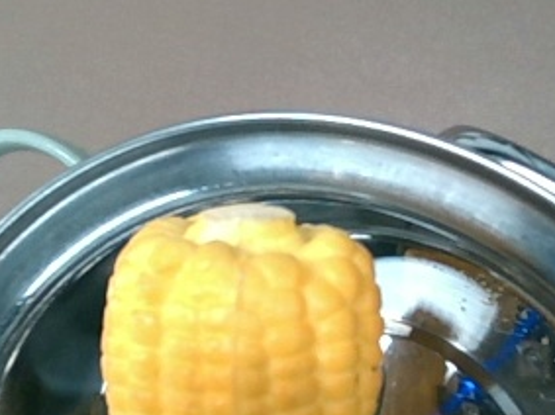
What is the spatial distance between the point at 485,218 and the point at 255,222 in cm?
5.9

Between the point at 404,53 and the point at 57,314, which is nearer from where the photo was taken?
the point at 57,314

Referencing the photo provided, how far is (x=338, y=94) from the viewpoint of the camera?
0.319 metres

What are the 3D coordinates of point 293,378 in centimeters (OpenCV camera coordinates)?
(0.2, 2.6, 11.6)

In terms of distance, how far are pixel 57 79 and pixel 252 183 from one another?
222mm

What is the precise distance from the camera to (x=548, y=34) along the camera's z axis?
29.1 cm

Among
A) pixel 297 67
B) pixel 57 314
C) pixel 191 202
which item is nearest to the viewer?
pixel 191 202

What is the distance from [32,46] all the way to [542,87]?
0.242 metres

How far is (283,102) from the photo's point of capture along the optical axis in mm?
327

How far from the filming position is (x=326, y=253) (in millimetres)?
125

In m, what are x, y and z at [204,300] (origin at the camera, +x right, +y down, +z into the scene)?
(-0.011, 0.014, 0.116)

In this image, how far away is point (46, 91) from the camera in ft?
1.222

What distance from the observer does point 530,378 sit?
0.757 feet

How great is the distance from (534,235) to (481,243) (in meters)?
0.012

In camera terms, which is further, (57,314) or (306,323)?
(57,314)

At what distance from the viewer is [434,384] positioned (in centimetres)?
25.0

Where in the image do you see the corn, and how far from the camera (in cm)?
[242, 394], 11.4 cm

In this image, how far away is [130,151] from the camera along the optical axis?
190mm
